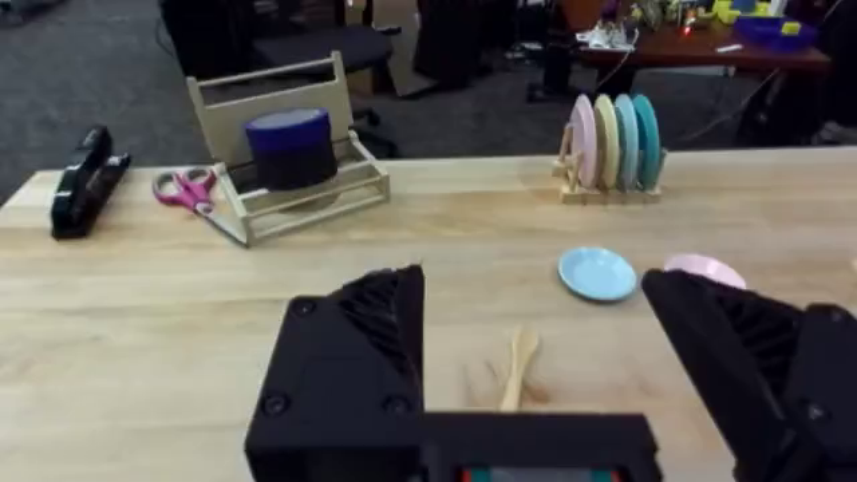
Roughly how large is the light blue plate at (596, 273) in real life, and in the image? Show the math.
Real size: about 8.0 cm
Edges: (559, 274), (635, 274)
Size in the image = 635 - 559 = 76 px
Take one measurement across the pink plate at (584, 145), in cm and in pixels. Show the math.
Real size: about 11.0 cm
Edges: (580, 95), (588, 186)
Size in the image = sqrt((588 - 580)^2 + (186 - 95)^2) = 91 px
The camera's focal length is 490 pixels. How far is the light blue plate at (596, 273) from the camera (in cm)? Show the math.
Depth = focal length * real size / size in the image = 490 * 8.0 / 76 = 51.6 cm
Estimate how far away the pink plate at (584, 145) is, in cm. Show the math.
Depth = focal length * real size / size in the image = 490 * 11.0 / 91 = 59.2 cm
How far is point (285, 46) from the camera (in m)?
2.059
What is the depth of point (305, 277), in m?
0.521
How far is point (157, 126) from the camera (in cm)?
272.2
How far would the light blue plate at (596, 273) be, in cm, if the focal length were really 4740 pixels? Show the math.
Depth = focal length * real size / size in the image = 4740 * 8.0 / 76 = 498.9 cm
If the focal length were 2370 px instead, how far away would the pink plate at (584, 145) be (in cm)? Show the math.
Depth = focal length * real size / size in the image = 2370 * 11.0 / 91 = 286.5 cm
